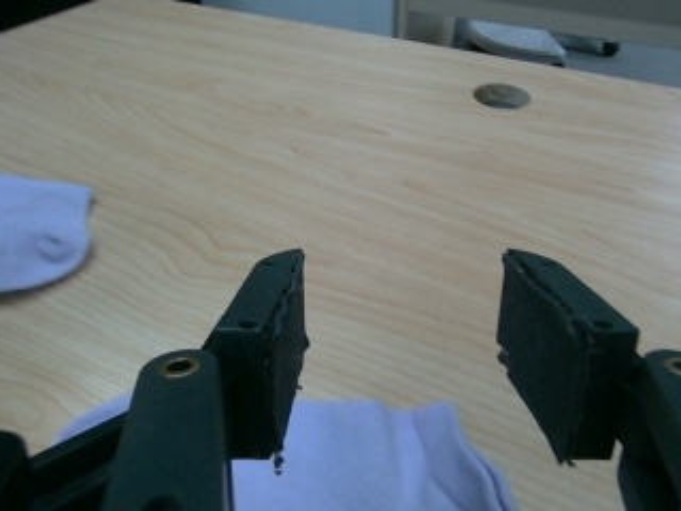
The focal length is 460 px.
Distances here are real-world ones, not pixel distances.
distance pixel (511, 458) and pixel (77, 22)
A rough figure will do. Best guess: 649 mm.
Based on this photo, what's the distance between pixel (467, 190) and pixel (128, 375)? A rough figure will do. Around 220 mm.
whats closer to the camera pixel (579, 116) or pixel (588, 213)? It's pixel (588, 213).
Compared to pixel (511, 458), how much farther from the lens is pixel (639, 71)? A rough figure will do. About 1430 mm.
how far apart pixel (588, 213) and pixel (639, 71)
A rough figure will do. Around 1744 mm.
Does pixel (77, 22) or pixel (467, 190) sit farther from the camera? It's pixel (77, 22).
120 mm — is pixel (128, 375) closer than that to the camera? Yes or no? No
